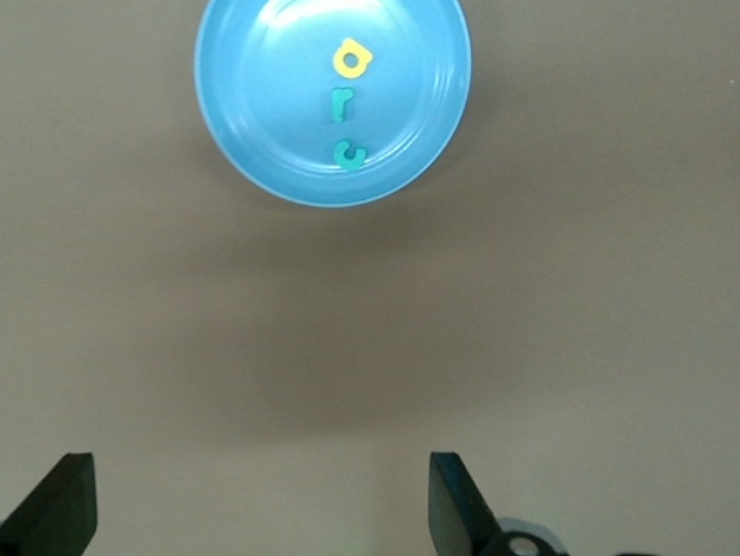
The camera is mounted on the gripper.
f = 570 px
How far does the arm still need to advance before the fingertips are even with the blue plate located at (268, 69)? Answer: 278 millimeters.
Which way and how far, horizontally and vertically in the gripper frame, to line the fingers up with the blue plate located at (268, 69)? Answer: Left: 14 millimeters; up: 175 millimeters.
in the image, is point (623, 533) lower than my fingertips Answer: Yes.
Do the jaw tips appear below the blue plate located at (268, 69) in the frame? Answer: Yes.
